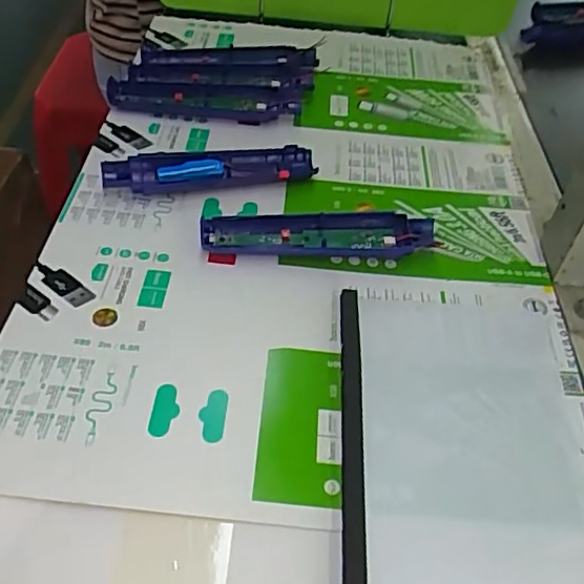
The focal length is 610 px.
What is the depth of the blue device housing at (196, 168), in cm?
49.1
